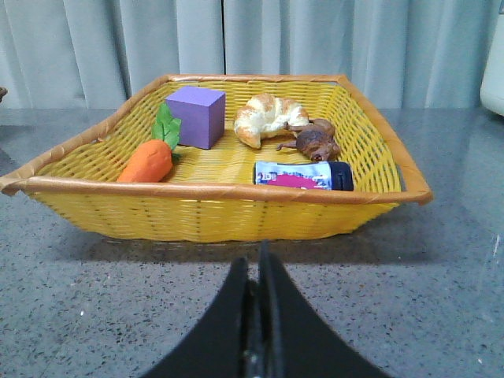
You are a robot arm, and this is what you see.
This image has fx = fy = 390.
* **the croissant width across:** 6.1 centimetres
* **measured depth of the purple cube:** 47.0 centimetres
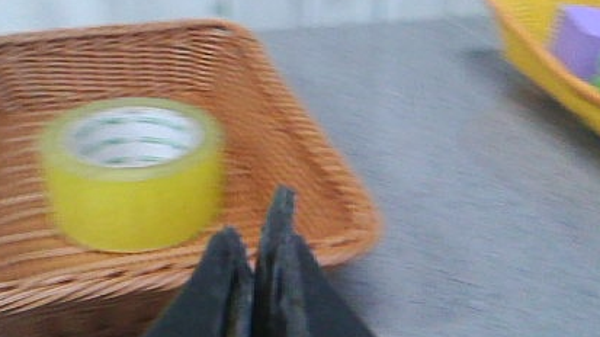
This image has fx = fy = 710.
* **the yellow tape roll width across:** 10.5 centimetres
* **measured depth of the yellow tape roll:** 40.1 centimetres
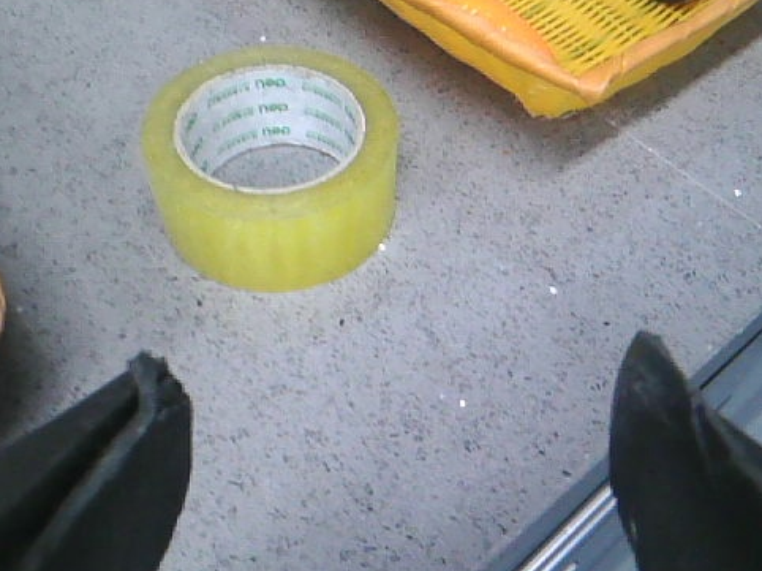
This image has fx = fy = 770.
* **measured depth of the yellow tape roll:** 37.5 centimetres
